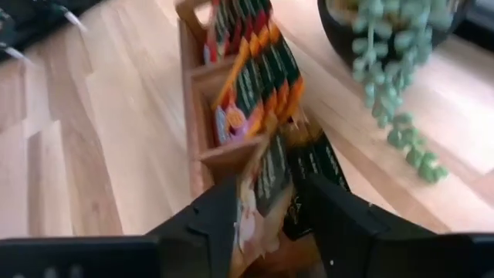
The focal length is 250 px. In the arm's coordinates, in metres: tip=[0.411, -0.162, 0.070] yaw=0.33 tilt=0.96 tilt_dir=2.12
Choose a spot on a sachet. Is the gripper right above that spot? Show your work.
Sachet: at (265, 189)
Where the gripper would land: (281, 190)
Error right in the picture: about -0.008 m
Error up in the picture: about 0.002 m
Picture right, in the arm's axes = (cos(yaw), sin(yaw)) = (cos(0.33), sin(0.33)) = (0.946, 0.324)
Picture up, in the arm's axes = (-sin(yaw), cos(yaw)) = (-0.324, 0.946)
Move = error right * picture right + error up * picture up = -0.008 * (0.946, 0.324) + 0.002 * (-0.324, 0.946) = (-0.008, -0.001) m
New position = tip + move = (0.411, -0.162) + (-0.008, -0.001) = (0.403, -0.163) m
Length of the move = sqrt((-0.008)^2 + (-0.001)^2) = 0.008 m
Lined up (within 0.02 m)? 0.008 < 0.02, so yes
